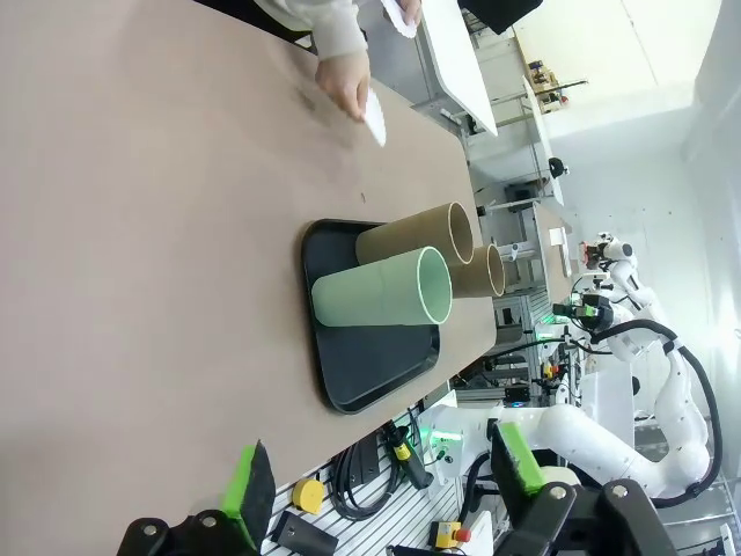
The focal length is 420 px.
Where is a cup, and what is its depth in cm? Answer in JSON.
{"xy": [405, 289], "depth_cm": 43.3}
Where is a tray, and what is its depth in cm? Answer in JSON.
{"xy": [364, 361], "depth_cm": 59.9}
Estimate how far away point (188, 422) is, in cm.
35.6
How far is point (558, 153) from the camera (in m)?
4.044
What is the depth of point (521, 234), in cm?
469.2
